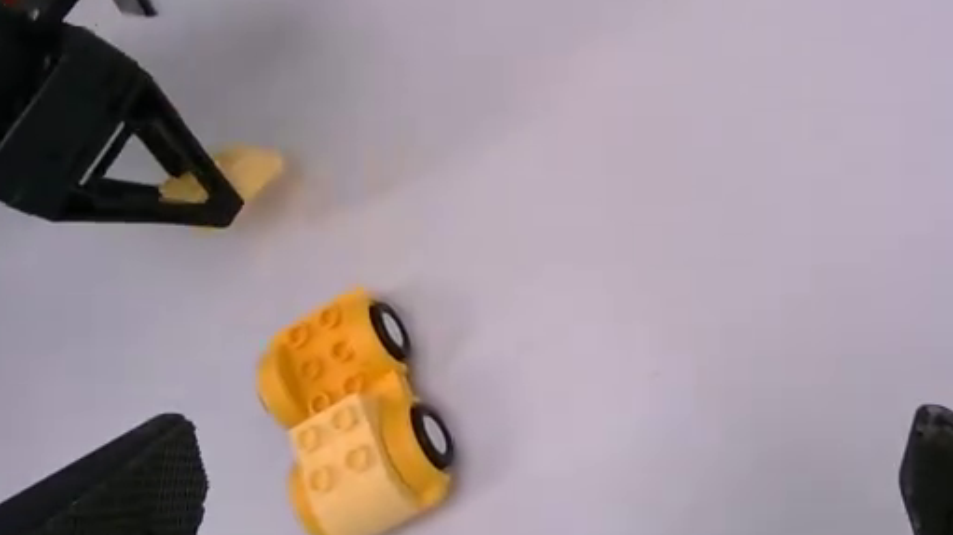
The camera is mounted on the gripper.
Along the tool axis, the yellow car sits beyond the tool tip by 136mm.
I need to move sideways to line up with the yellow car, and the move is 71mm left.
